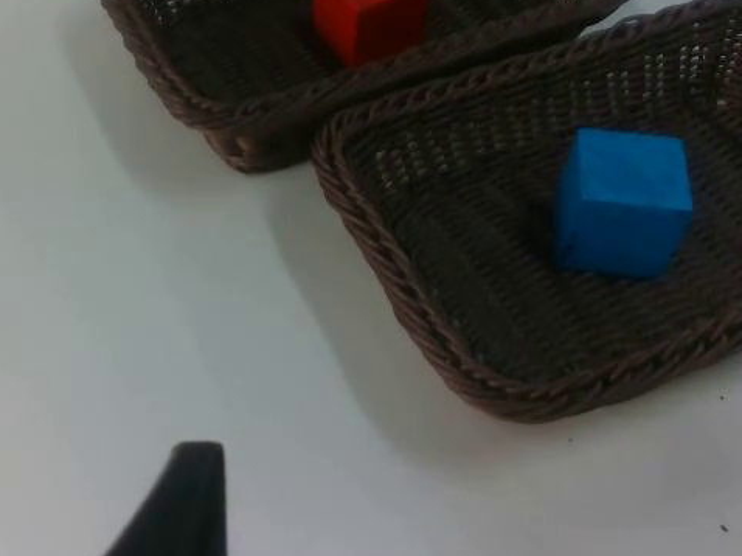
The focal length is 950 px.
The blue cube at (626, 204) is approximately 6.2 cm in width.
The range from the camera to the blue cube at (626, 204) is 43.6 cm.
